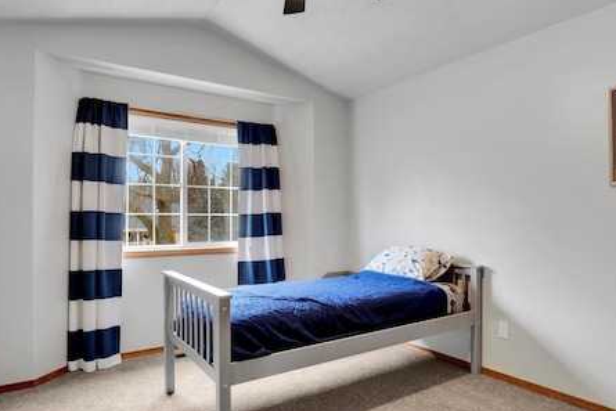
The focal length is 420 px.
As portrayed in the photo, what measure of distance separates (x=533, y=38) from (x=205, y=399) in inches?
127

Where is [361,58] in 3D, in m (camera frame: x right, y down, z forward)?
(0.47, -1.24, 3.55)

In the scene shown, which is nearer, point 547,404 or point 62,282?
point 547,404

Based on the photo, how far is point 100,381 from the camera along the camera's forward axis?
3051mm

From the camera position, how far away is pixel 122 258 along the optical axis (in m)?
3.53

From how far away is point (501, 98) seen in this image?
9.67ft

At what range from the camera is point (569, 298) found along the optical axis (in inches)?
99.3

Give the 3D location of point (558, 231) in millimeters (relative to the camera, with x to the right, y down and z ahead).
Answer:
(1626, 171, 2586)

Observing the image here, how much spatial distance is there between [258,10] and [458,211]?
7.08 ft

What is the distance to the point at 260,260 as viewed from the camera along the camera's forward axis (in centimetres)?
407

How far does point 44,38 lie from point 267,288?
2310 mm

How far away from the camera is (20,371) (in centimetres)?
293

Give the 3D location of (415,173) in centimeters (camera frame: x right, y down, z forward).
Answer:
(96, -28, 363)

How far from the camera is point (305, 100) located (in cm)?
410

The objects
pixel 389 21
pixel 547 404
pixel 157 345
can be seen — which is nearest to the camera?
pixel 547 404

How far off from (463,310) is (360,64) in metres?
2.22

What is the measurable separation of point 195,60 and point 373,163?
1835 mm

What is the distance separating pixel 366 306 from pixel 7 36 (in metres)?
2.95

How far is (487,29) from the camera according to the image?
2822mm

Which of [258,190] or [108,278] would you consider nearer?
[108,278]

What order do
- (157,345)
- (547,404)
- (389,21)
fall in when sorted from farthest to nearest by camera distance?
(157,345) > (389,21) > (547,404)

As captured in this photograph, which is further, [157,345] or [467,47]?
[157,345]

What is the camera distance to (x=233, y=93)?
3934 mm
